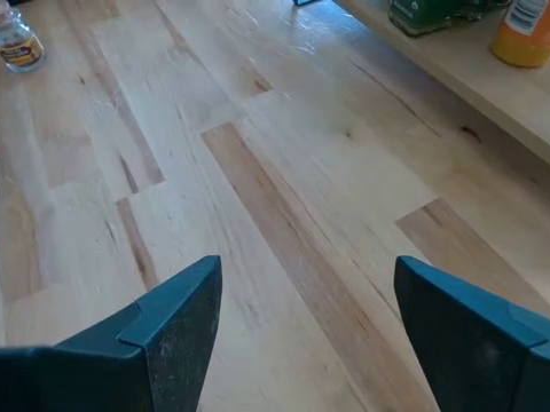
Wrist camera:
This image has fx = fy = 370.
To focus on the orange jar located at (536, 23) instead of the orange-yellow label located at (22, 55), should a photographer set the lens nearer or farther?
nearer
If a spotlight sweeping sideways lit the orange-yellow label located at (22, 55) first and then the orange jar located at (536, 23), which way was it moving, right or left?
right
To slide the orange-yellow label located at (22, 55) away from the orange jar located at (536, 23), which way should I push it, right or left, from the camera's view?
left
